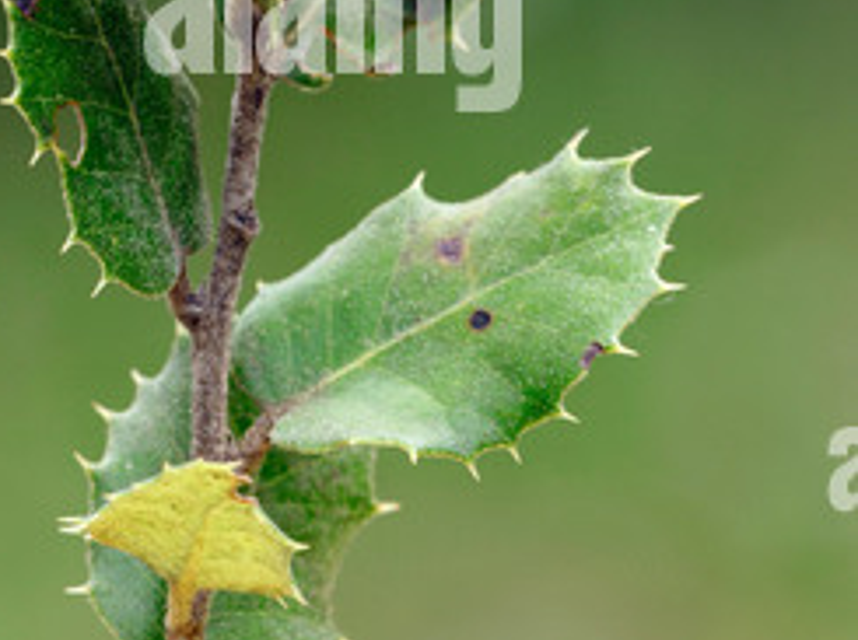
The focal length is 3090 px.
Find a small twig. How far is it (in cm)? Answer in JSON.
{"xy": [211, 368], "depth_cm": 22.0}
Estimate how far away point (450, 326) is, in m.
0.230
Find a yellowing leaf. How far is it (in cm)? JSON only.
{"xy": [197, 533], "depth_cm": 21.8}
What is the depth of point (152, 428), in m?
0.237
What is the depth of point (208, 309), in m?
0.222
